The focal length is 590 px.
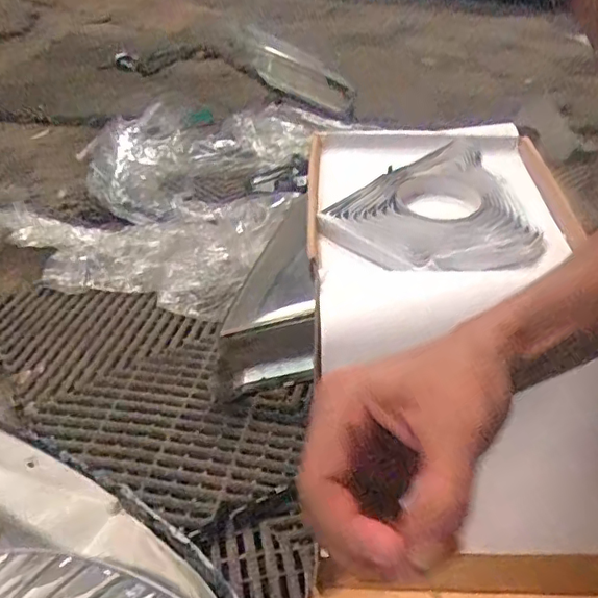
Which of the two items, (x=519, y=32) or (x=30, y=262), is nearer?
(x=30, y=262)

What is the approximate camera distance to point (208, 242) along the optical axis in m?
0.75

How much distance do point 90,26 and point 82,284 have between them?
121.9 cm

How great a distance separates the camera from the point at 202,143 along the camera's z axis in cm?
99.0

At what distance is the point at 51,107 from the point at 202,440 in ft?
4.19

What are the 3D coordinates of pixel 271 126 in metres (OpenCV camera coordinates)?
(-0.044, -0.272, 0.932)

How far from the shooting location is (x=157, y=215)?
32.54 inches

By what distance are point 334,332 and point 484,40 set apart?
118.1 centimetres

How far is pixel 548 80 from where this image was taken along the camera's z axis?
3.996ft

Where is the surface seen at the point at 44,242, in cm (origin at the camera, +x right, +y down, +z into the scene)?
(-31.2, -6.9, 72.2)

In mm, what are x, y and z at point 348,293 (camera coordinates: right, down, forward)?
(38, -4, 453)

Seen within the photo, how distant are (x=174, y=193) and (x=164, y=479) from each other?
51.3cm

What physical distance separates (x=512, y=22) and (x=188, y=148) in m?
0.95

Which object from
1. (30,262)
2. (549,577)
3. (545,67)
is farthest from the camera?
(545,67)

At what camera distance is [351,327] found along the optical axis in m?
0.43

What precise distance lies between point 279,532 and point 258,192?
0.52m

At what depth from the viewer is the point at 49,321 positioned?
626mm

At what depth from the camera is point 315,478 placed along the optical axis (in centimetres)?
24.3

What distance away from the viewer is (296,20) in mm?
1336

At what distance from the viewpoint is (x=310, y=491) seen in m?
0.24

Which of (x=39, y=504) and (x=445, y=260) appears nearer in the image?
(x=39, y=504)

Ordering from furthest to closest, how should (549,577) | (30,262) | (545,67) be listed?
(545,67) > (30,262) > (549,577)

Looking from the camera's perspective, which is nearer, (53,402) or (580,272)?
(580,272)
